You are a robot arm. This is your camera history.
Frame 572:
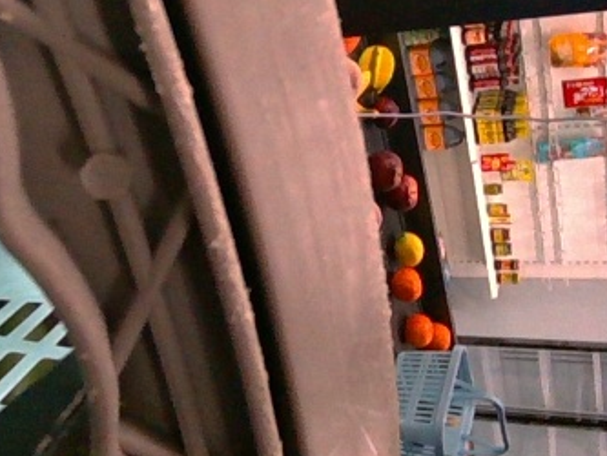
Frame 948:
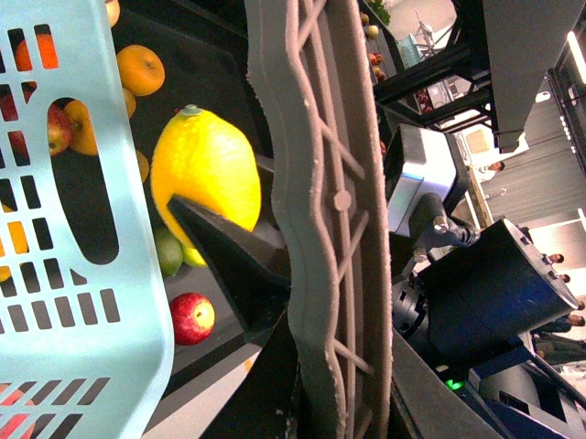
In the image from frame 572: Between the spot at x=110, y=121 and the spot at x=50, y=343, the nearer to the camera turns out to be the spot at x=110, y=121.
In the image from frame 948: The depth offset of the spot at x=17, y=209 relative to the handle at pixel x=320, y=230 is six inches.
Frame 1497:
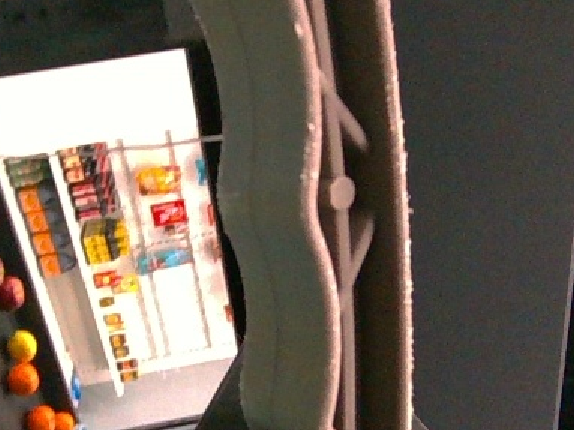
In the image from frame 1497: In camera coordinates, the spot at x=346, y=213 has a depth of three inches.
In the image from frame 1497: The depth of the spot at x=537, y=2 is eight inches.
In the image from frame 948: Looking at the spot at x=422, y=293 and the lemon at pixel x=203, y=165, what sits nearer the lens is the lemon at pixel x=203, y=165.
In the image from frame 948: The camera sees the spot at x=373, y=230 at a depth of three inches.
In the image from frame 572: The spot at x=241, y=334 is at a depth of three inches.
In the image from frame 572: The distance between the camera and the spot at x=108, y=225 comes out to three inches.
